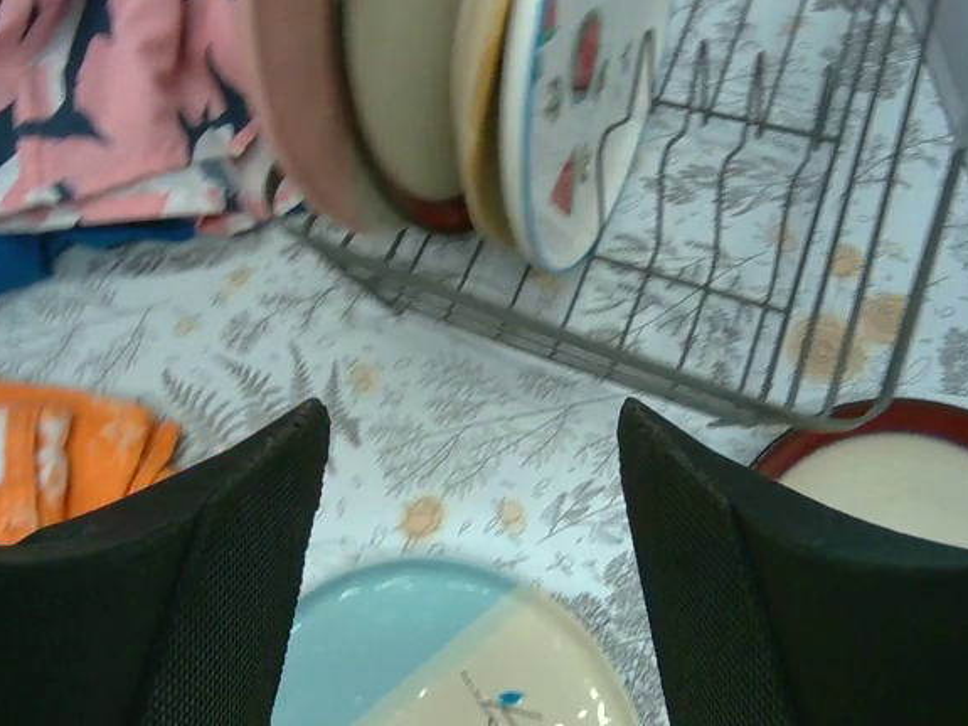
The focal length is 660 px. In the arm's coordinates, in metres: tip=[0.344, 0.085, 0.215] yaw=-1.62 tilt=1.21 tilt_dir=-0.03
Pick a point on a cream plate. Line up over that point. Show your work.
Cream plate: pixel (473, 27)
Where the gripper would land: (496, 496)
Error right in the image ≈ -0.001 m
Error up in the image ≈ 0.130 m
Image right, in the arm's axes = (cos(yaw), sin(yaw)) = (cos(-1.62), sin(-1.62)) = (-0.049, -0.999)
Image up, in the arm's axes = (-sin(yaw), cos(yaw)) = (0.999, -0.049)
Move = error right × image right + error up × image up = -0.001 × (-0.049, -0.999) + 0.130 × (0.999, -0.049) = (0.130, -0.005) m
Goal = tip + move = (0.344, 0.085) + (0.130, -0.005) = (0.474, 0.080) m
Distance to move = √(0.130² + (-0.005)²) = 0.130 m
Already lined up (within 0.02 m)? 0.130 ≥ 0.02, so no
